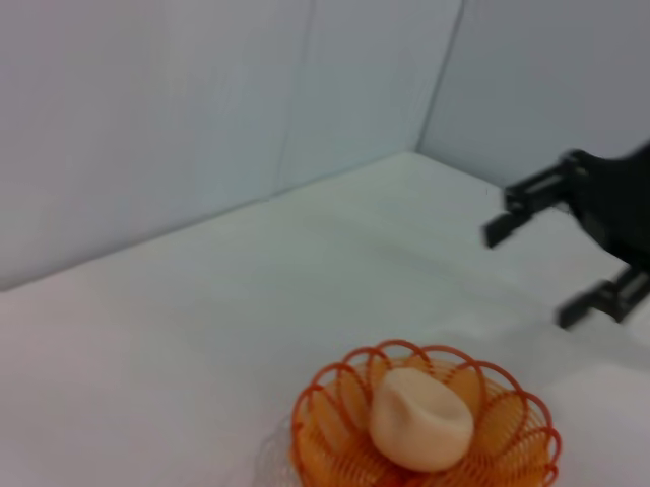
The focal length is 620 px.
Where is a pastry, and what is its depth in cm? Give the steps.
Pixel: (420, 417)
Opposite edges: (374, 396), (466, 451)
Span in pixels = sqrt((466 - 374)^2 + (451 - 396)^2) = 107 px
Real span: about 5.8 cm
Distance = focal length * real span / span in pixels = 620 * 5.8 / 107 = 33.6 cm
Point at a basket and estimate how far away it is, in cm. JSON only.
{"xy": [322, 409], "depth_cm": 34.1}
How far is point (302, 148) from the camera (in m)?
0.68
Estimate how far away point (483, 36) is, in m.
0.86
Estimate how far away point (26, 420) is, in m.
0.34
